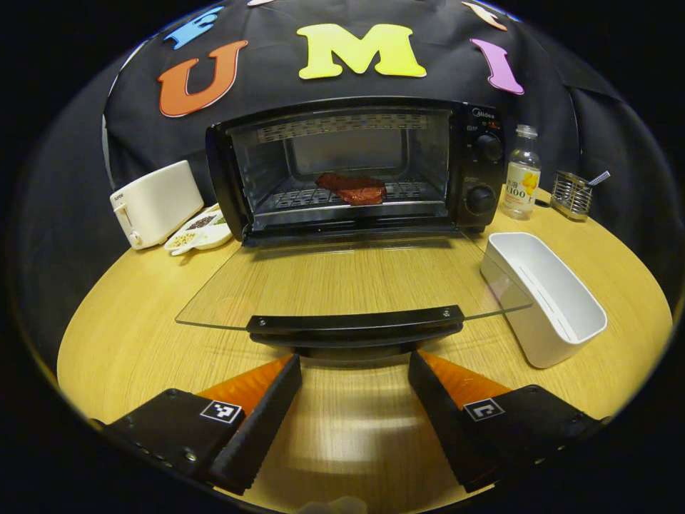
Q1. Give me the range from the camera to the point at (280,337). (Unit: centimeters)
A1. Somewhere near 13.3 cm.

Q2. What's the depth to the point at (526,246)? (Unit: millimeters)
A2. Approximately 190 mm.

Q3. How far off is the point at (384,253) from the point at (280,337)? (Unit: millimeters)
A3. It comes to 170 mm.

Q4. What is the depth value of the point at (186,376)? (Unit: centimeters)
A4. Around 13.5 cm.

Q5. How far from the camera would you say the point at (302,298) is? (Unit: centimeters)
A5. It's 21.6 cm away.

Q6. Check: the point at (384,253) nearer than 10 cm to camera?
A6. no

